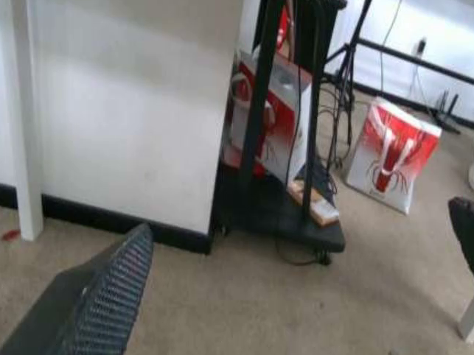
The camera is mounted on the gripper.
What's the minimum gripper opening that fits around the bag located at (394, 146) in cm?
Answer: 26 centimeters
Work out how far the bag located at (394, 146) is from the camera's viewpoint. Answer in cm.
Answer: 141 centimeters
